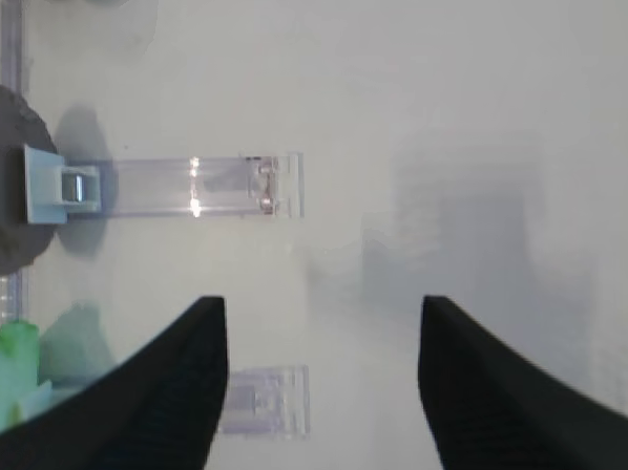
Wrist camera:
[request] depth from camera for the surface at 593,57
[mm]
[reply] Roughly 299mm from the viewpoint.
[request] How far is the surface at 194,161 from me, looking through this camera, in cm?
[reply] 30.7cm, roughly.
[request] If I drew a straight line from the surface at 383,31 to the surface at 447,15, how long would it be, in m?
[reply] Looks like 0.039m.
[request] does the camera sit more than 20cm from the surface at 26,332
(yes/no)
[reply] Yes
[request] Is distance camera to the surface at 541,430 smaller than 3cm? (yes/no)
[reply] No
